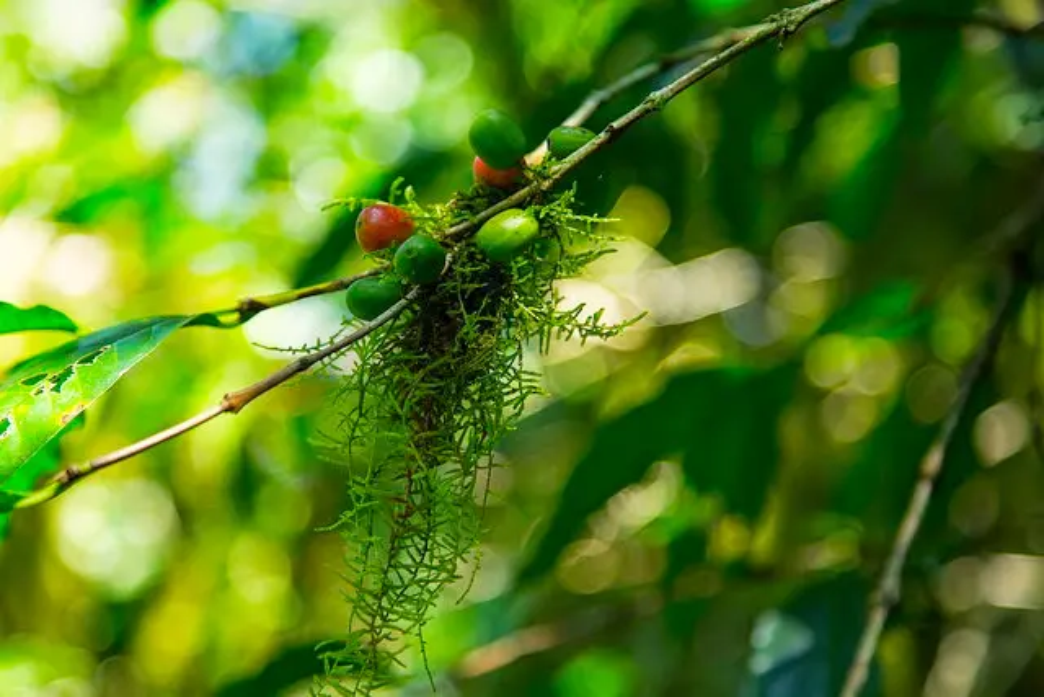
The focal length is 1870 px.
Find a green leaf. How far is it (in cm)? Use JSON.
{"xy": [685, 435], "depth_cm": 69.0}
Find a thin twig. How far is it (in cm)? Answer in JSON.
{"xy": [217, 410], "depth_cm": 41.4}
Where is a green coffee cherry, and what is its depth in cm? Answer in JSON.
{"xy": [508, 234], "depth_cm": 43.5}
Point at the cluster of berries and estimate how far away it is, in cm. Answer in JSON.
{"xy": [490, 237], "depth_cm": 43.8}
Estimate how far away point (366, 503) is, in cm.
47.7
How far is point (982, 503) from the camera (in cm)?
84.8
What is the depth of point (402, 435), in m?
0.474
